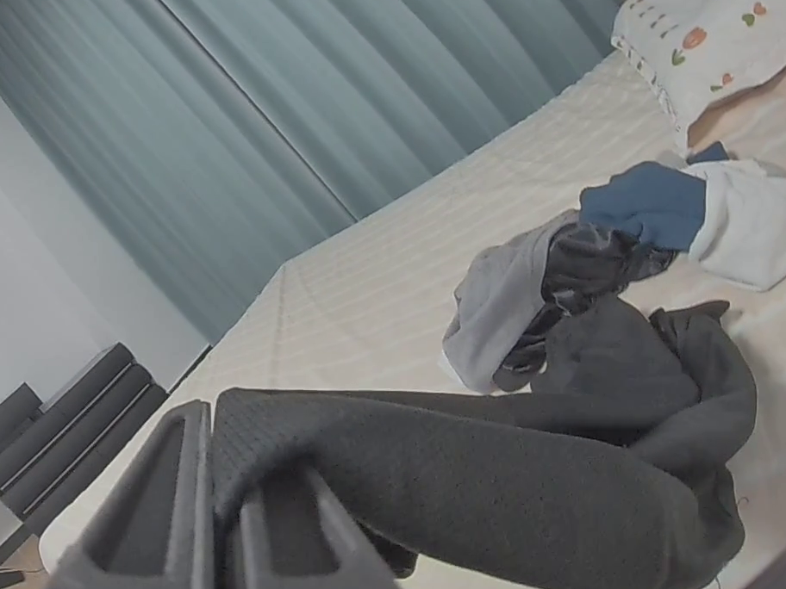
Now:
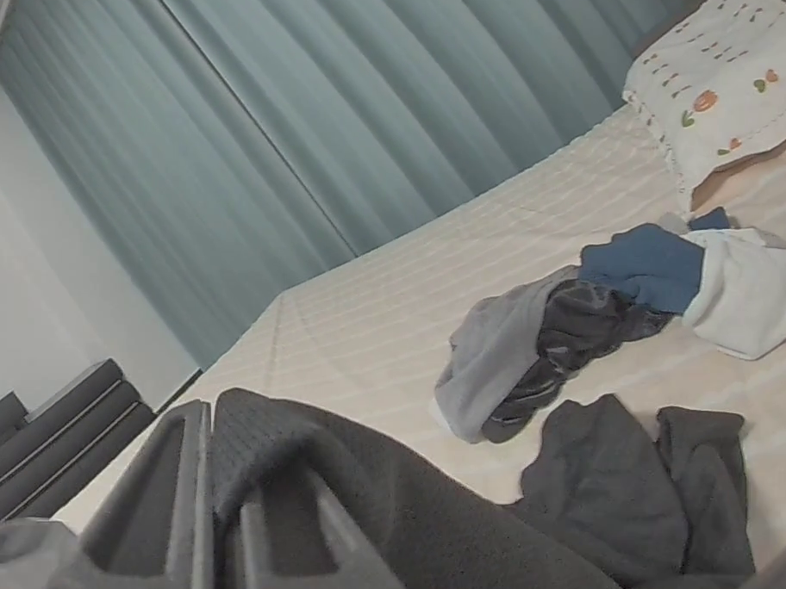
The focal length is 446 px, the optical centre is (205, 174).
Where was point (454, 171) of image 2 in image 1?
[448, 132]
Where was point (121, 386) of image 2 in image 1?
[132, 369]
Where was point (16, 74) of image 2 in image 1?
[2, 67]
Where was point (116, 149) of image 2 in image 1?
[108, 133]
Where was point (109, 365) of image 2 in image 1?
[119, 349]
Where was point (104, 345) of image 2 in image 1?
[113, 330]
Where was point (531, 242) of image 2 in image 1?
[529, 192]
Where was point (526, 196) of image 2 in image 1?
[521, 148]
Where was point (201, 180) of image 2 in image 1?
[195, 157]
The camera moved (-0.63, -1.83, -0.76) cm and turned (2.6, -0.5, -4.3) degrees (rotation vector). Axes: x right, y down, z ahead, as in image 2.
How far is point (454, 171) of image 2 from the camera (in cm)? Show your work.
Match in image 1: (448, 132)
Lens distortion: too large to triangulate
Depth ≈ 157.6 cm
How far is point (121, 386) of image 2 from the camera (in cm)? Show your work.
Match in image 1: (132, 369)
Lens distortion: too large to triangulate
Depth ≈ 271.9 cm
